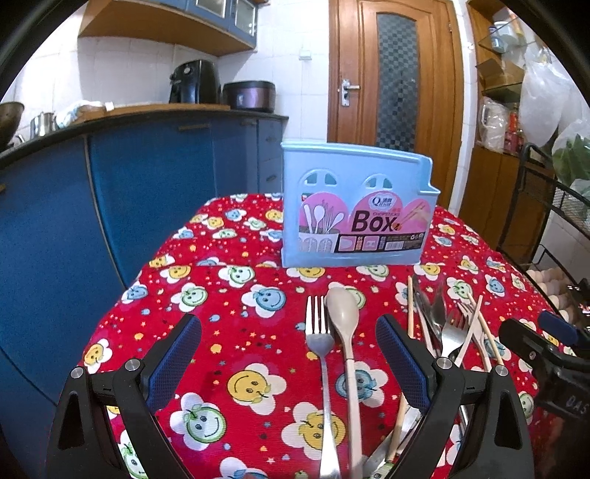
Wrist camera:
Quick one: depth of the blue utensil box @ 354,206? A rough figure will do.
220 millimetres
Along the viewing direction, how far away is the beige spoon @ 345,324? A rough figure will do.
173 millimetres
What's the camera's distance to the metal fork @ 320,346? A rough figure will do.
169 millimetres
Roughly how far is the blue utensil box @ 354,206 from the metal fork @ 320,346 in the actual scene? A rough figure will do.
137 millimetres
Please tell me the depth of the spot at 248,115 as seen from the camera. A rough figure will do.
869 millimetres
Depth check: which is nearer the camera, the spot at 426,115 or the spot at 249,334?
the spot at 249,334
